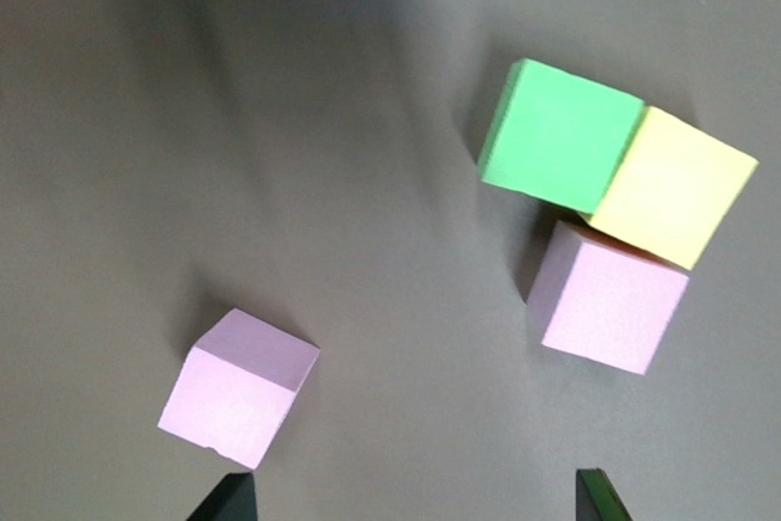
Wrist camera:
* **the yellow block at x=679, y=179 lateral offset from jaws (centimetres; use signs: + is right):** 12.3
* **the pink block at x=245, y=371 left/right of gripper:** left
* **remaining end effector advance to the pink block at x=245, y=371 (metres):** 0.137
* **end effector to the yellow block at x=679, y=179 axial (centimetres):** 11.4
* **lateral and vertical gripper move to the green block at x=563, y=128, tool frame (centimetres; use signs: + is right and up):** [6.5, 12.0]
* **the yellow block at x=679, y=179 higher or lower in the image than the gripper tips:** higher
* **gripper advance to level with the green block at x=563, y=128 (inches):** 4.3
